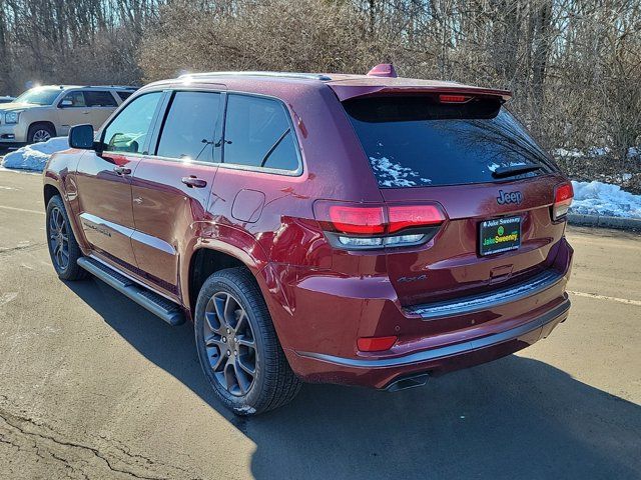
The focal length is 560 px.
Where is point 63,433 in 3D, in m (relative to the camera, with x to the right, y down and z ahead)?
(-1.39, 1.05, 3.05)

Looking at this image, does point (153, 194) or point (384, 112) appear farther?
point (153, 194)

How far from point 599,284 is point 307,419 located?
11.6 feet

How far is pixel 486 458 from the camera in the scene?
2.84m

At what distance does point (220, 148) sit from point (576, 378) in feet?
8.78

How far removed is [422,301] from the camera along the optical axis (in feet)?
8.64

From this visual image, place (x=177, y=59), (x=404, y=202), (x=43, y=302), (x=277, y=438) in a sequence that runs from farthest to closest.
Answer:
(x=177, y=59)
(x=43, y=302)
(x=277, y=438)
(x=404, y=202)

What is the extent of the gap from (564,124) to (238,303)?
974 cm

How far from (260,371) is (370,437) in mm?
686

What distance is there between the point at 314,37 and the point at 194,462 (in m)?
12.8

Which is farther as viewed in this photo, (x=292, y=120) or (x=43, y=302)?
(x=43, y=302)

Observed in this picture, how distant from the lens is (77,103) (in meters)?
16.8

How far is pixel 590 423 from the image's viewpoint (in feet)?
10.3

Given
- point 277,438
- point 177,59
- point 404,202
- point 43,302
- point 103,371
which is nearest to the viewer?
point 404,202

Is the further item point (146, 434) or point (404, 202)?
point (146, 434)

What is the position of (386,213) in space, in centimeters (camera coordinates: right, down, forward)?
(29, -12, 247)

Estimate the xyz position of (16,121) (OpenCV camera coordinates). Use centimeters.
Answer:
(-882, -344, 1633)

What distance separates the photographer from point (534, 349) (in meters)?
4.04

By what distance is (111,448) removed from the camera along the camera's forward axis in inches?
116

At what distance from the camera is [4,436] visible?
9.95 feet

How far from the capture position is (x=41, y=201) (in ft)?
31.5

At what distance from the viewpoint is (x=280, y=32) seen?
14289 millimetres

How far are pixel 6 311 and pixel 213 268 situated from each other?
7.51 ft
